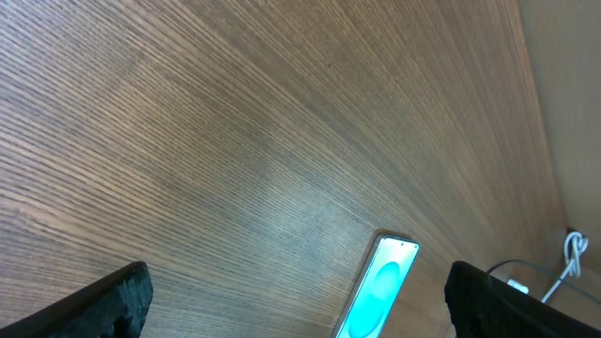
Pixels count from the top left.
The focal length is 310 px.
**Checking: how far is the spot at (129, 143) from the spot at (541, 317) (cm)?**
17.6 cm

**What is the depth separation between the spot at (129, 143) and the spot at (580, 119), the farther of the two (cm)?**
24.9 cm

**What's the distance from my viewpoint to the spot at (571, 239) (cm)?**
69.9 cm

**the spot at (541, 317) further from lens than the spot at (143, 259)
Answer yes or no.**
no

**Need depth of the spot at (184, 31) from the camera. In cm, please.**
15.8 cm

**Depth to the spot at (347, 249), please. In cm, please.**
28.1 cm

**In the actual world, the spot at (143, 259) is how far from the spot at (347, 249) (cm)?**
17.1 cm

